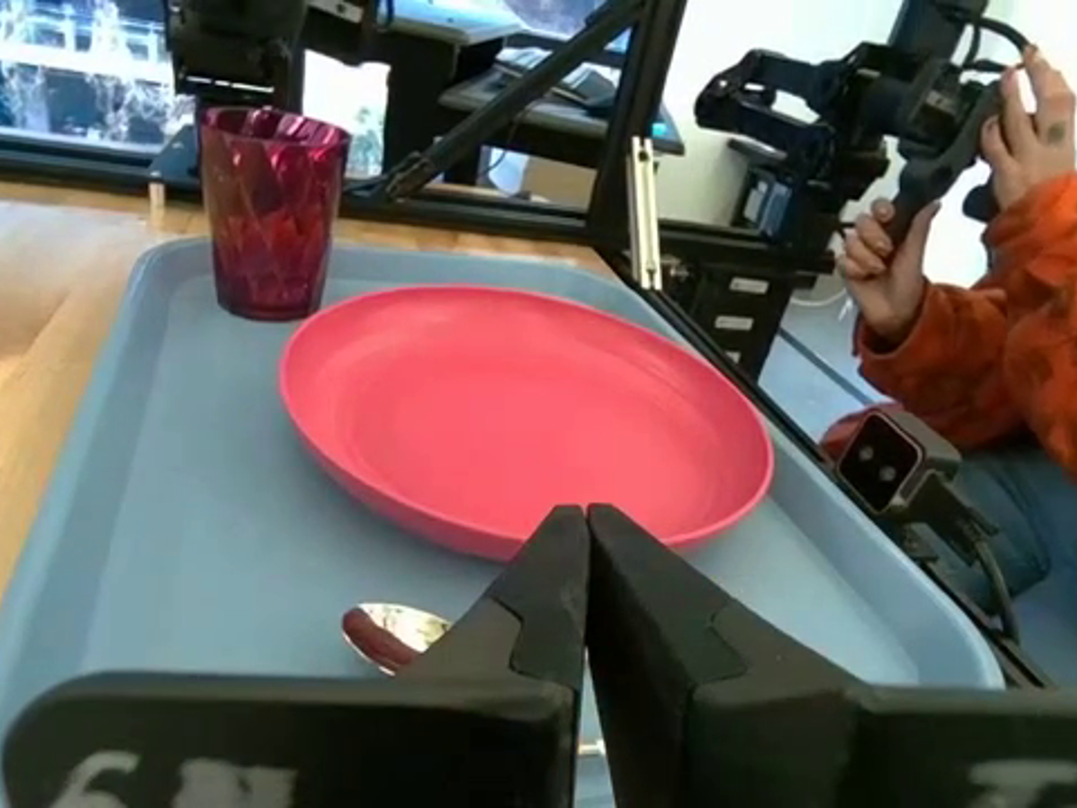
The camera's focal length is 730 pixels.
longest extent of the cup @ (272,153):
13.8 cm.
the cup @ (272,153)_width:
7.6 cm.
farther object (the spoon @ (393,631) | the cup @ (272,153)):
The cup.
